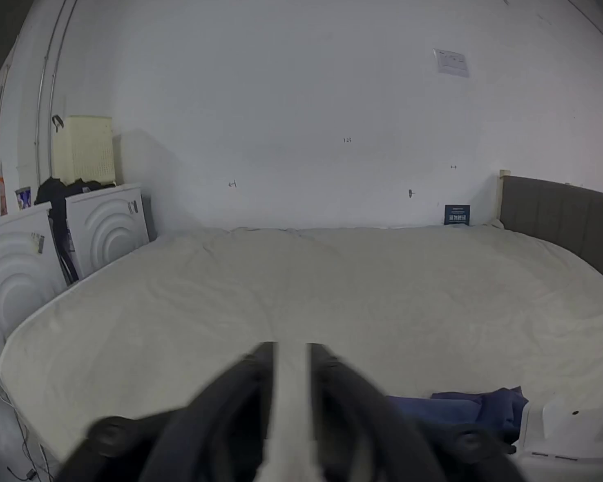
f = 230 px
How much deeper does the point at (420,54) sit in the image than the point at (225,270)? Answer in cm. 20.8 centimetres
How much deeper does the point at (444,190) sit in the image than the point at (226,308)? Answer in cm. 63.4 centimetres
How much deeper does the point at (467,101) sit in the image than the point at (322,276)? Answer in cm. 30.7 centimetres
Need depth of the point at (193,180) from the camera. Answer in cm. 127.8 centimetres
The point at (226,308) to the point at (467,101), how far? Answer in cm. 155.6 centimetres
